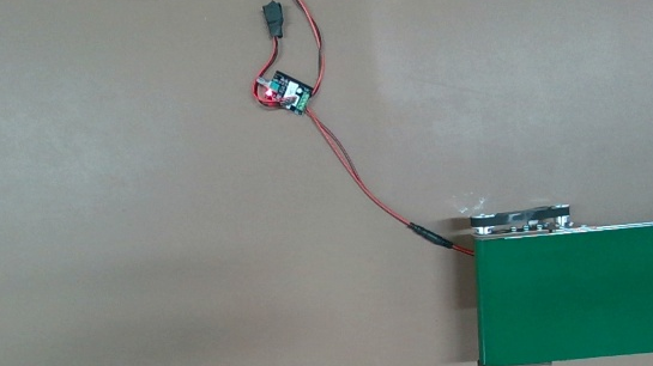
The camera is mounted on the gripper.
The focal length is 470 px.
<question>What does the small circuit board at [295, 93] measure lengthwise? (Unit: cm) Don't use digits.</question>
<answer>Five centimetres.</answer>
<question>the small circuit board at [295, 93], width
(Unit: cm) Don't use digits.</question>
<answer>Three centimetres.</answer>
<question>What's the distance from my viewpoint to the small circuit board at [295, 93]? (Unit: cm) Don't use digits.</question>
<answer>Fifty-five centimetres.</answer>
